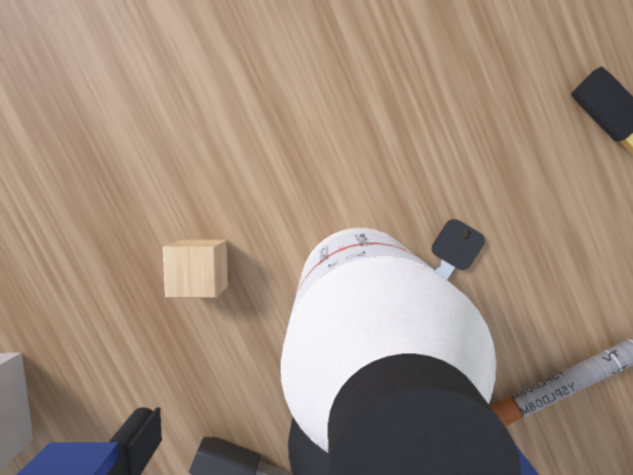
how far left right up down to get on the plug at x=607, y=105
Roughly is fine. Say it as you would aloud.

Thirteen centimetres right, then eleven centimetres up.

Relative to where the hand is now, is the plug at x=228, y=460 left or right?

Left.

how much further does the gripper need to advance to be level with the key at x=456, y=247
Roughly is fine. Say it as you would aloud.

Five centimetres.

